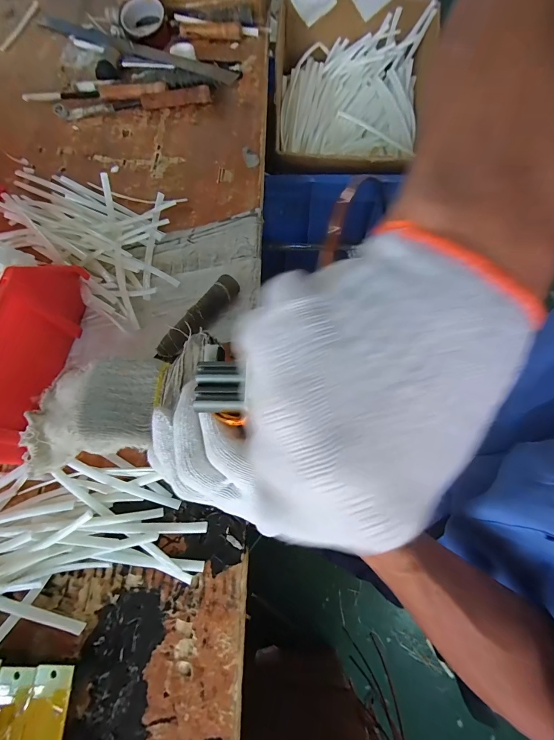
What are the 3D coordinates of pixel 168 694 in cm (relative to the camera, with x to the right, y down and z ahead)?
(-9.7, 28.9, 27.9)

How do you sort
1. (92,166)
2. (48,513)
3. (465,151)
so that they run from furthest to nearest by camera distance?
(92,166), (48,513), (465,151)

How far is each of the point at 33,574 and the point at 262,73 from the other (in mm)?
872

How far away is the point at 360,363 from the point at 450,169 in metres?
0.082

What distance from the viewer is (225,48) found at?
0.664m

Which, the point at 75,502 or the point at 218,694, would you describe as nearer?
the point at 218,694

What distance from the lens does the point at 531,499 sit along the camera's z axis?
0.214 m

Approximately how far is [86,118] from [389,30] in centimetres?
68.5

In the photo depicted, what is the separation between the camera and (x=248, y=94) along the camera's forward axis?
602 mm

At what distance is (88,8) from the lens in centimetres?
74.7

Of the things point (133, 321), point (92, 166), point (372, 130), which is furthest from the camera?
point (372, 130)

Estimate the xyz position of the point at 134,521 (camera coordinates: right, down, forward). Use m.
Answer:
(-0.144, 0.153, 0.317)

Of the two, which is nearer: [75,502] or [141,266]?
[75,502]

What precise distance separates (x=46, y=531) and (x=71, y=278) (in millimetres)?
282

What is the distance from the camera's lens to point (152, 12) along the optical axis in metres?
0.676

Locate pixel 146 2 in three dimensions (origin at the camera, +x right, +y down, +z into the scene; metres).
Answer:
(-0.275, -0.774, 0.661)

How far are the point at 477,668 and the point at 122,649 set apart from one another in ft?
0.990

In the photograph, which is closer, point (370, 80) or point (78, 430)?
point (78, 430)

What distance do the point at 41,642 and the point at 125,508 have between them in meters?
0.135

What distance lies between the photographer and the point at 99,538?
30.9 centimetres

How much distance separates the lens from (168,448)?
0.208 metres

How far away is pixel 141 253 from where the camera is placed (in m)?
0.455

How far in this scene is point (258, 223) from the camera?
18.62 inches
